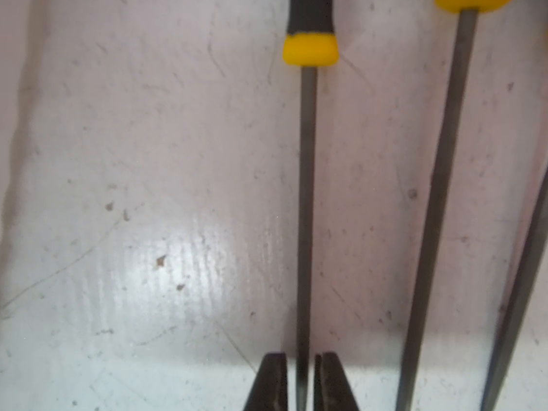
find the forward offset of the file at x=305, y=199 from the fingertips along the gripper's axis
Only counting the approach direction, the file at x=305, y=199 is forward of the fingertip plane by 17 mm.

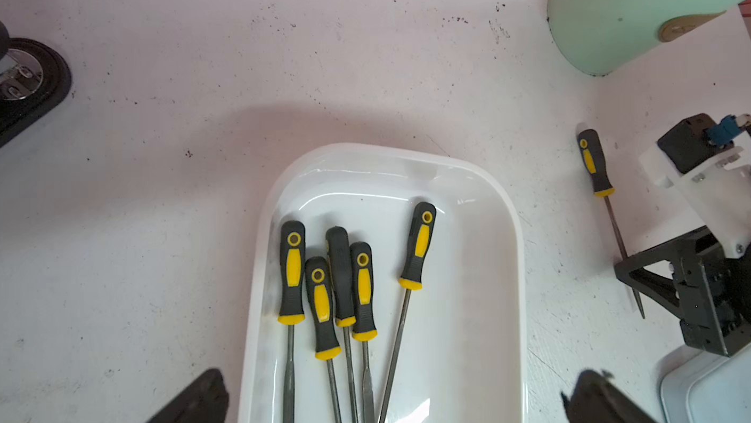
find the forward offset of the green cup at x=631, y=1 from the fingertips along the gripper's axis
Only counting the approach direction, the green cup at x=631, y=1 is forward of the fingertip plane by 267 mm.

